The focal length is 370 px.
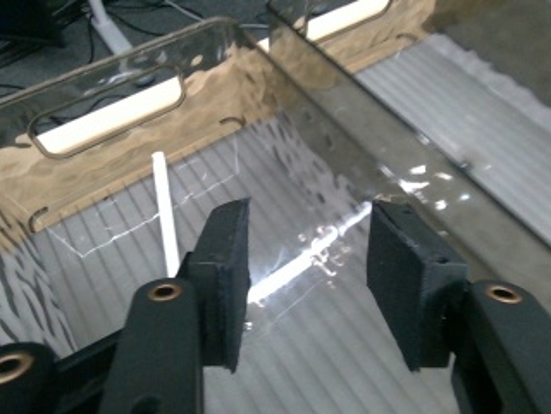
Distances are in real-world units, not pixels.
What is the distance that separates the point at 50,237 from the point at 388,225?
21.1 cm

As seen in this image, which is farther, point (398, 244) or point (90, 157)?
point (90, 157)

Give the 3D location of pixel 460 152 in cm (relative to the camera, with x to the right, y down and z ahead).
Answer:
(12.8, -3.7, 25.6)

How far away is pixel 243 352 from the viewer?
18.8 centimetres

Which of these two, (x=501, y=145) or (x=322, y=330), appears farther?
(x=501, y=145)

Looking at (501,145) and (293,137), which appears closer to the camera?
(293,137)

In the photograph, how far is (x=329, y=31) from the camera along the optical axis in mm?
264

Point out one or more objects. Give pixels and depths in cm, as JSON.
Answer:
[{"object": "white chopstick", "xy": [166, 214], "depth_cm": 22.3}]

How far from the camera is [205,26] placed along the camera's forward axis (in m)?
0.204

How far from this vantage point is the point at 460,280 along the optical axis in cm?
7.3

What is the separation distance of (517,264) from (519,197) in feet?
0.351

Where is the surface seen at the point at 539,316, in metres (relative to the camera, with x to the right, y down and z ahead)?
(0.045, 0.018, 0.063)

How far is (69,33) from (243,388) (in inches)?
62.39

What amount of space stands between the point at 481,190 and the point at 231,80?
0.516 feet

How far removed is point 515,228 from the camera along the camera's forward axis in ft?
0.477

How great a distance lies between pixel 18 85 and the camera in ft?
4.036

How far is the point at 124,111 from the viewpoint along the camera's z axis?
0.697 ft

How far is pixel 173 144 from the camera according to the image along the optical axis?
24.3 centimetres
